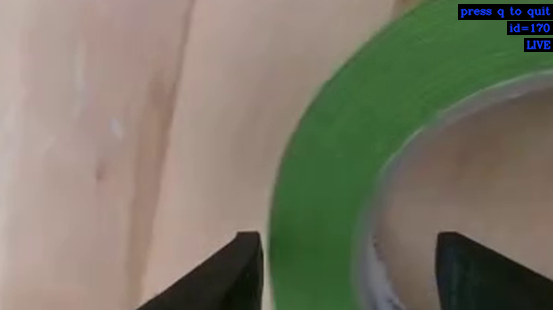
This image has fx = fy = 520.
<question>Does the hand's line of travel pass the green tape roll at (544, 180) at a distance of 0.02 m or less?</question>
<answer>No.</answer>
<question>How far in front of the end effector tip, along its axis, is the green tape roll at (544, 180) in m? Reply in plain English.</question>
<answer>About 0.020 m along the axis.</answer>
